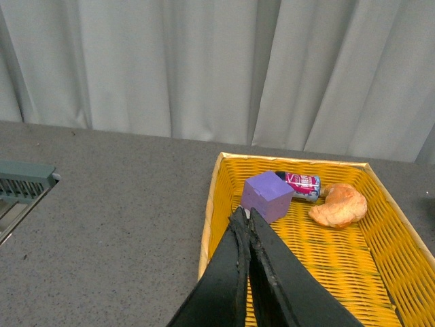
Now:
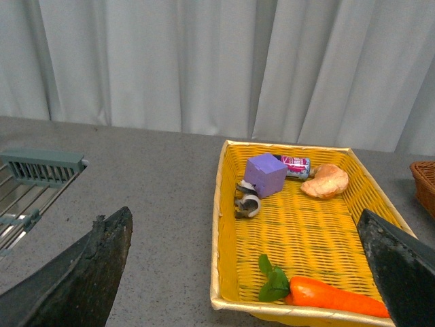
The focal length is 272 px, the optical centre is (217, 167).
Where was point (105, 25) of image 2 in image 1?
[77, 12]
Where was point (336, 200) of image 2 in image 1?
[351, 229]
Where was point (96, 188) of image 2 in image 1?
[65, 212]
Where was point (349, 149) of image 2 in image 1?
[366, 164]
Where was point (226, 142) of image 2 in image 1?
[221, 154]
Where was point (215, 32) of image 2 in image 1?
[209, 21]
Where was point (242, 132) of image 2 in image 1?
[241, 138]
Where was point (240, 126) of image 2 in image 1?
[239, 131]
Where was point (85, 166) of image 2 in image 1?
[57, 181]
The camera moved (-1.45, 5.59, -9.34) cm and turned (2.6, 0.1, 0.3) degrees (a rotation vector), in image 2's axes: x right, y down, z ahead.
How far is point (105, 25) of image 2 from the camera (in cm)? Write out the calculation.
Same point in image 1: (77, 12)
Lens distortion: small
With the camera's turn undone = (77, 12) rotated by (-2.6, -0.1, -0.3) degrees = (79, 29)
Disparity in x = 79 - 105 = -26 px
Pixels from centre = 79 - 217 = -138 px
Depth = (focal length * move right - pixels from centre * move ahead) / disparity = (272 * (-1.45) - (-138) * (-9.34)) / (-26) = (-394.4 - 1288.92) / (-26) = -1683.32 / (-26) = 64.7 cm
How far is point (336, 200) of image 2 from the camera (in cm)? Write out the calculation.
Same point in image 1: (351, 229)
Lens distortion: small
With the camera's turn undone = (351, 229) rotated by (-2.6, -0.1, -0.3) degrees = (352, 241)
Disparity in y = 241 - 200 = 41 px
Pixels from centre = 241 - 167 = 74 px
Depth = (focal length * move down - pixels from centre * move ahead) / disparity = (272 * 5.59 - 74 * (-9.34)) / 41 = (1520.48 - (-691.16)) / 41 = 2211.64 / 41 = 53.9 cm
